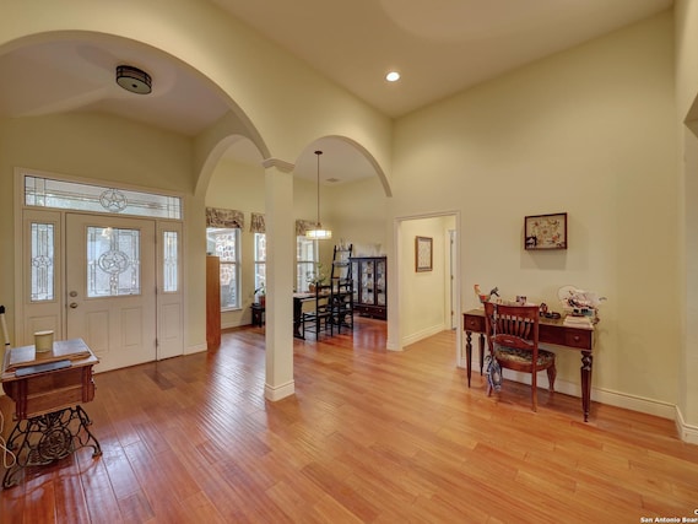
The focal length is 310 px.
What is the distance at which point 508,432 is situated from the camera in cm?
240

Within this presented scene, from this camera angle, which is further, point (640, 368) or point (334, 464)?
point (640, 368)

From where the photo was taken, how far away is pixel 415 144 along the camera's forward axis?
4328mm

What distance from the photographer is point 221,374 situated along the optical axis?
12.2 ft

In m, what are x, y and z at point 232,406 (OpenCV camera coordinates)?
(-1.10, 1.37, 2.90)

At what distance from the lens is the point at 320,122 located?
3.46m

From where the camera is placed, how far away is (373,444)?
7.47 ft

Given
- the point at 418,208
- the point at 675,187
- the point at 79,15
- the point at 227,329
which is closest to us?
the point at 79,15

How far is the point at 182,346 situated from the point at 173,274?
107 centimetres

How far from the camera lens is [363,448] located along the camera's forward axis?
88.0 inches

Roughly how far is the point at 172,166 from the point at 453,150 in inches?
156

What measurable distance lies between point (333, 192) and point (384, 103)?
426cm

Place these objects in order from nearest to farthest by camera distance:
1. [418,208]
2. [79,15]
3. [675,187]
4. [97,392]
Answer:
[79,15] → [675,187] → [97,392] → [418,208]

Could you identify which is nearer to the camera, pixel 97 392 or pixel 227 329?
pixel 97 392

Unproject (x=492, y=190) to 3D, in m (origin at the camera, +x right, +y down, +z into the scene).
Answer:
(1.70, -0.84, 3.59)

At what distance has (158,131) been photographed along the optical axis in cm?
440

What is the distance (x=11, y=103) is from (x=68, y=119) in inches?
21.7

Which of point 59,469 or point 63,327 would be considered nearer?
point 59,469

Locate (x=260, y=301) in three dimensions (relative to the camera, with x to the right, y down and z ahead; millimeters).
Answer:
(-1865, 836, 6500)

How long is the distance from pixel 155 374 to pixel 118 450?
166 centimetres

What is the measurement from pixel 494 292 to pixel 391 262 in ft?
5.40

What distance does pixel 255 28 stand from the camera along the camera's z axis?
2.84 m

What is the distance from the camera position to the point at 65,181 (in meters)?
3.67
